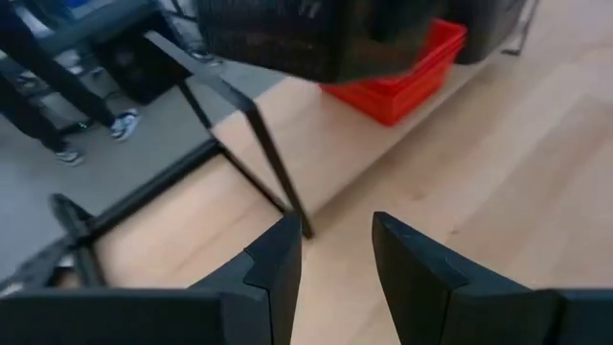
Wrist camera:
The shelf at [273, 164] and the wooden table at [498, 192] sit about 24.5 centimetres from each other.
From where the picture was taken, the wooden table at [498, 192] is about 32.5 centimetres away.
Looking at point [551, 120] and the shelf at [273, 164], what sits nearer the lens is the shelf at [273, 164].
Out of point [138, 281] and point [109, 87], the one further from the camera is point [109, 87].
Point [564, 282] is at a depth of 26.2 centimetres.
